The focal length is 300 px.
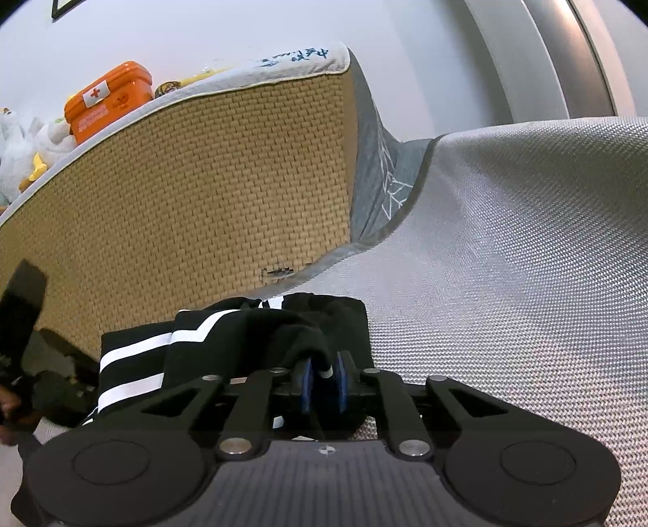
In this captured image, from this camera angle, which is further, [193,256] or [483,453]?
[193,256]

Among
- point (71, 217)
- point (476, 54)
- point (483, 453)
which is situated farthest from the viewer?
point (476, 54)

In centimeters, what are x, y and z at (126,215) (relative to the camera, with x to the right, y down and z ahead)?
(-31.1, -11.3, 38.6)

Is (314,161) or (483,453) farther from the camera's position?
(314,161)

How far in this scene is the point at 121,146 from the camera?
35.6 cm

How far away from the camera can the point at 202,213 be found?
1.380 ft

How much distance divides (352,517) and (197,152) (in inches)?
18.78

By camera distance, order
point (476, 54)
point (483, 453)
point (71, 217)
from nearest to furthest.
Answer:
point (483, 453) → point (71, 217) → point (476, 54)

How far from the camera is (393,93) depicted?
23.26 inches

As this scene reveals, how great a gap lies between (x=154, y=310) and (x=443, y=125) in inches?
29.41

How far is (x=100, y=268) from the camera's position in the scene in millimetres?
394

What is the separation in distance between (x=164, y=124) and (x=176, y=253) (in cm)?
20.8

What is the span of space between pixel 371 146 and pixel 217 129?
254 millimetres

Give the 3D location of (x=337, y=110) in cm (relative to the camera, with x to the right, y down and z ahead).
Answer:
(1.7, -28.8, 43.0)

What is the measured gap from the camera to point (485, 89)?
23.53 inches

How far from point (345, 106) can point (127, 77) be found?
486 mm

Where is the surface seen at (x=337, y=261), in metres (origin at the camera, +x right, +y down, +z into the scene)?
(0.017, -0.041, 0.476)

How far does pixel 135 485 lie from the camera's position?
1.50 inches

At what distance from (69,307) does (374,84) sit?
0.79 m

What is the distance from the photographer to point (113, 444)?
4.7cm

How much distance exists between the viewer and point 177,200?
40.4 centimetres

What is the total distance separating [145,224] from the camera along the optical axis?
398mm

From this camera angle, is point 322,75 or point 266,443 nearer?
point 266,443
